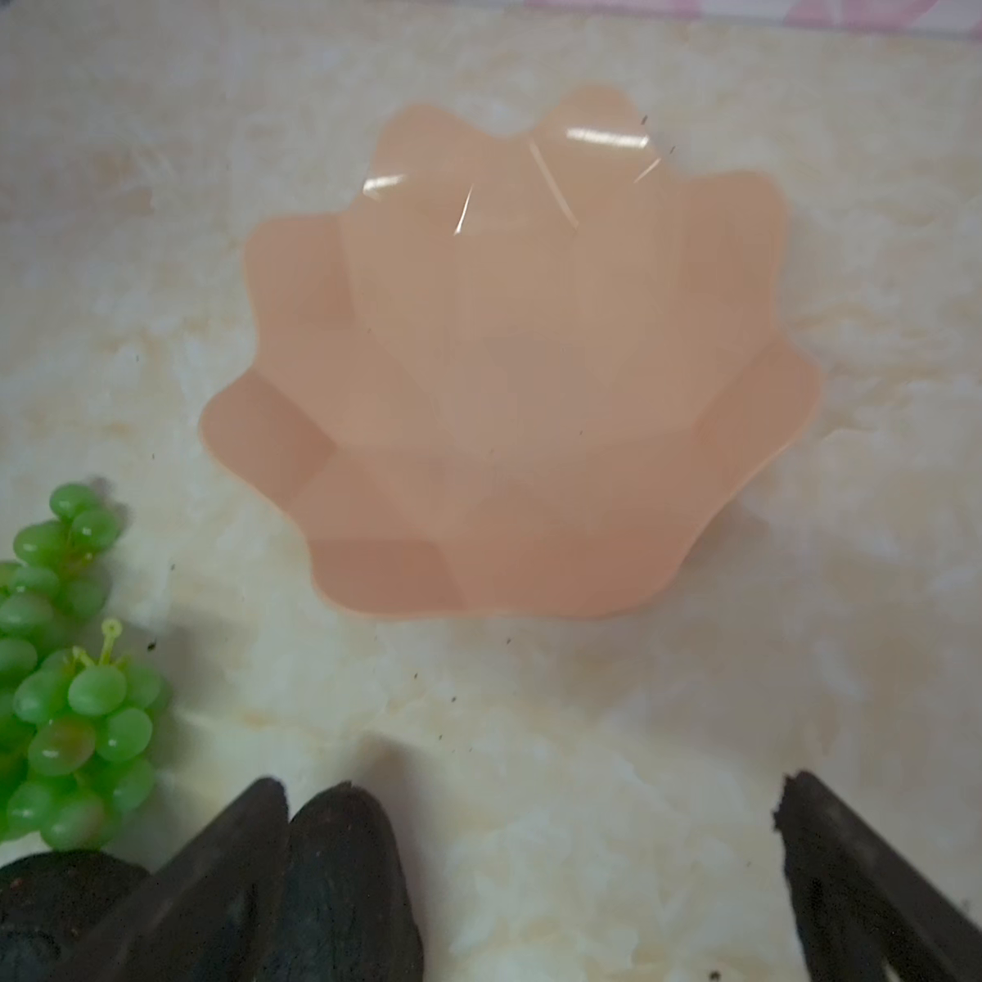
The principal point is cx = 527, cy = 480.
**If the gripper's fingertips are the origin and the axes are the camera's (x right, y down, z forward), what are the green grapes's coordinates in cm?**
-21.1, 2.5, 13.5

